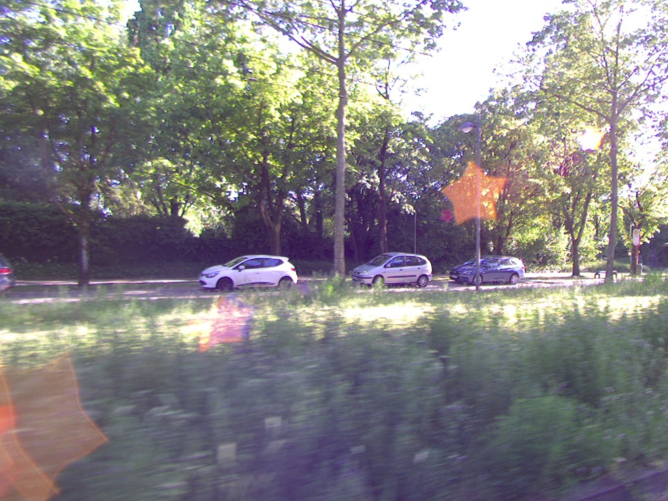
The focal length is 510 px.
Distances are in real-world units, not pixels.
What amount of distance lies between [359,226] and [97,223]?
17.6 metres

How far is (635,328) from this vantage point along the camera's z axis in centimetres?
517

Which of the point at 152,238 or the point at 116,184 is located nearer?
the point at 152,238

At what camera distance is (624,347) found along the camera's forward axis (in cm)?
470

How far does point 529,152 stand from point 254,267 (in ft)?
65.2

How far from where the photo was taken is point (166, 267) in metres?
29.8

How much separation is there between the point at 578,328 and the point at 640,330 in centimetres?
168

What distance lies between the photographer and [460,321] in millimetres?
5369

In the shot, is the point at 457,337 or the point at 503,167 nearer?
the point at 457,337

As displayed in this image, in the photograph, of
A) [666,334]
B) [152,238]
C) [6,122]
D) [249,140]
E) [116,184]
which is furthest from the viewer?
[116,184]

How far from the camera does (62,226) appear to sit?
28259 mm

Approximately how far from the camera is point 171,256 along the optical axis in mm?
31233

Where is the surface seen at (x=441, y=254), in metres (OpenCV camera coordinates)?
(8.57, 0.30, 40.18)

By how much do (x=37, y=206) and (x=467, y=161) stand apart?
84.4ft

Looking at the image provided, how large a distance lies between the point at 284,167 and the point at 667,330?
18.6 meters

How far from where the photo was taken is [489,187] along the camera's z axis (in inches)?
1244

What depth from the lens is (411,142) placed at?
28.2 meters

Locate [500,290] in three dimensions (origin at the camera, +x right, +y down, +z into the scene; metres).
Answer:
(5.35, 1.24, 16.18)

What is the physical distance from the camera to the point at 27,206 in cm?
2740

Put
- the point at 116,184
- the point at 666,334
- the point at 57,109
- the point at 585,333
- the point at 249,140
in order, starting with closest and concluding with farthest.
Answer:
1. the point at 585,333
2. the point at 666,334
3. the point at 57,109
4. the point at 249,140
5. the point at 116,184

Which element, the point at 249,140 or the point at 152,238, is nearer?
the point at 249,140

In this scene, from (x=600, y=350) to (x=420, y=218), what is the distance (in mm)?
32519

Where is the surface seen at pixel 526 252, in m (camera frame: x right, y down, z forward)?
(16.21, 0.18, 42.10)
